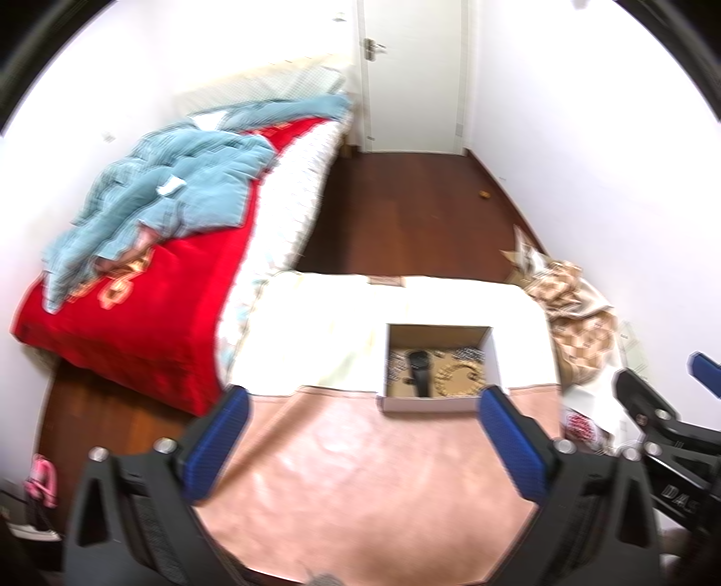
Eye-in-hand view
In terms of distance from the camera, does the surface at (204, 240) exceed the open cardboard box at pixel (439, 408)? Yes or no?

yes

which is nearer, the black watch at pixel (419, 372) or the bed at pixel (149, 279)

the black watch

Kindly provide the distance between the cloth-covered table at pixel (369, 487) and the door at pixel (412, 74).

approximately 241.3 centimetres

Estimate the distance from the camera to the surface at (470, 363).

approximately 43.5 centimetres

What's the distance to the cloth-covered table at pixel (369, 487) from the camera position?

approximately 33.0 centimetres

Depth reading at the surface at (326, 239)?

approximately 137.6 centimetres

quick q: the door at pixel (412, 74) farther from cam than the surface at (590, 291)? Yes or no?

yes

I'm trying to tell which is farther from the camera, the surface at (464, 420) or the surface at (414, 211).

the surface at (414, 211)

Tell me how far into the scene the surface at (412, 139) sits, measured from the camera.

approximately 203.2 centimetres

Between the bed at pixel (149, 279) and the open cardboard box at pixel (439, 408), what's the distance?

approximately 69.7 centimetres

